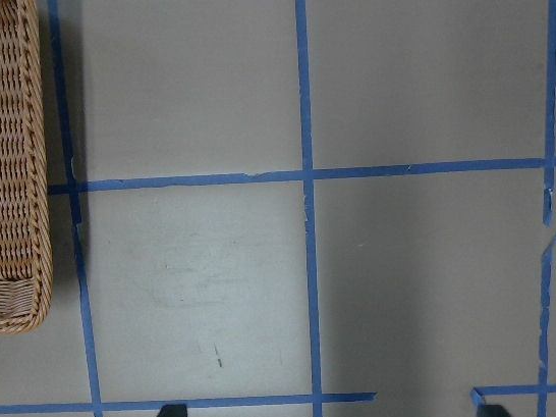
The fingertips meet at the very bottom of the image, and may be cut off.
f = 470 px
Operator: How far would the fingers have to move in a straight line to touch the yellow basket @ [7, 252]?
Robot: 43.9 centimeters
